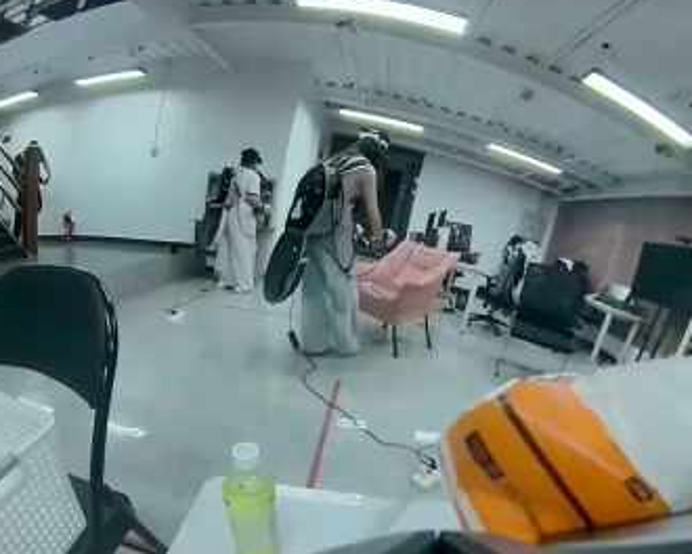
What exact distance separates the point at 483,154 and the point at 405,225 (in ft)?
5.801

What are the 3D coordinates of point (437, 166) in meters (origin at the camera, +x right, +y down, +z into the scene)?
(1.466, -1.941, 5.407)

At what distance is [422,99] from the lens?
14.535ft

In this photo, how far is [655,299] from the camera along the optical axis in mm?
2529

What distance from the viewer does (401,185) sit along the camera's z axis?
5.531 m

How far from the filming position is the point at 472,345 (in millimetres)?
2881

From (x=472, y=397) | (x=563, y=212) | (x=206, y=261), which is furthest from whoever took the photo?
(x=563, y=212)

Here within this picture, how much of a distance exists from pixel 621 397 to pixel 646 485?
0.044m

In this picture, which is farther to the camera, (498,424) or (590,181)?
(590,181)

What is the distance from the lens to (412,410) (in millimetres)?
1592

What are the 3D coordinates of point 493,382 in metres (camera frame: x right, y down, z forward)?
(1.081, 0.753, 2.062)

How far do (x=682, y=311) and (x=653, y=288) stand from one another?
508 millimetres

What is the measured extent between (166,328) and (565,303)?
314.3 cm

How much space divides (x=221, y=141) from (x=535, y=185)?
497.6 cm

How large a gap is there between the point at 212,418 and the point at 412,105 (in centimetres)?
474.8

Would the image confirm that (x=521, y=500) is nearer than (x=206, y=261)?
Yes

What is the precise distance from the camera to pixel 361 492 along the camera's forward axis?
0.977 metres

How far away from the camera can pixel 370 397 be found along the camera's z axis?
168.4 cm

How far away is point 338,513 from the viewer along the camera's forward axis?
17.81 inches

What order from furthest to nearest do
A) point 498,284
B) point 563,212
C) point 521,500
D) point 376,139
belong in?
point 563,212
point 498,284
point 376,139
point 521,500

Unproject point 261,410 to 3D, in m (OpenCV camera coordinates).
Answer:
(-0.437, 0.618, 1.470)

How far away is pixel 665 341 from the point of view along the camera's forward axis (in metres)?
2.375

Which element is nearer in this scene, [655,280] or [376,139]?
[376,139]
